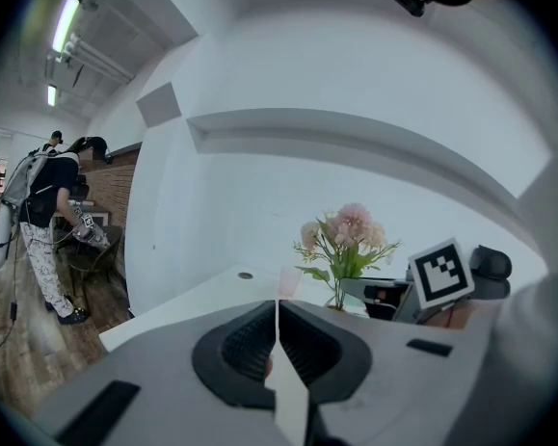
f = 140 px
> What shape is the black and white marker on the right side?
The black and white marker is square.
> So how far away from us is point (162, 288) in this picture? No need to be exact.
around 68cm
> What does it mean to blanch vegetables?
Boil briefly, then cool in ice water.
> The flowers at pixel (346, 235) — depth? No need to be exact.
around 24cm
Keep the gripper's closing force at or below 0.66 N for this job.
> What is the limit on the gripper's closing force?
0.66 N
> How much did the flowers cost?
Can't tell from the photo.
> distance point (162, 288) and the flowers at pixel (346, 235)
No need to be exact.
around 100cm
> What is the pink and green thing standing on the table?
It is a bunch of flowers with green leaves.
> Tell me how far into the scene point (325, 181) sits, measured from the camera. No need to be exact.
around 64cm
